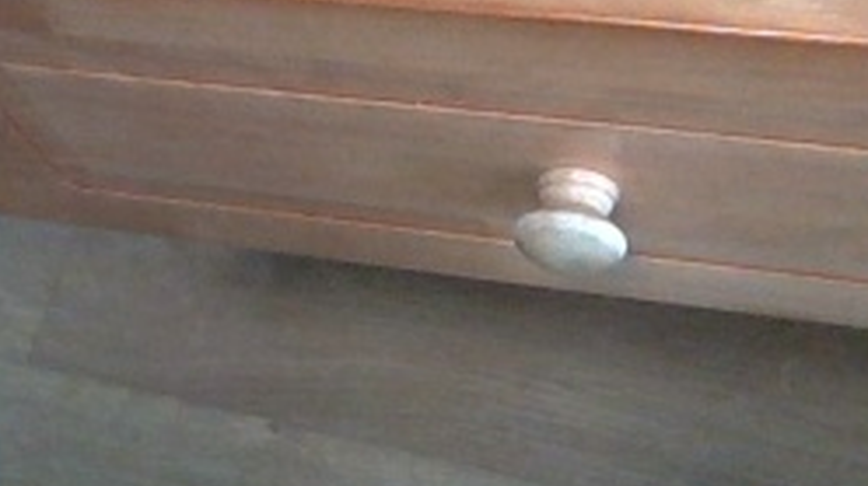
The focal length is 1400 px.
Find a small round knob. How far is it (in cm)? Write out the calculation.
Position in the image: (565, 236)
Edge pixels: (572, 169), (572, 274)
Size in pixels = 274 − 169 = 105 px
Actual size ≈ 2.3 cm
Depth = focal length × actual size / size in pixels = 1400 × 2.3 / 105 = 30.7 cm
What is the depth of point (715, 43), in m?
0.252
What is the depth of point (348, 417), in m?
0.646
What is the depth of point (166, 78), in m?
0.312
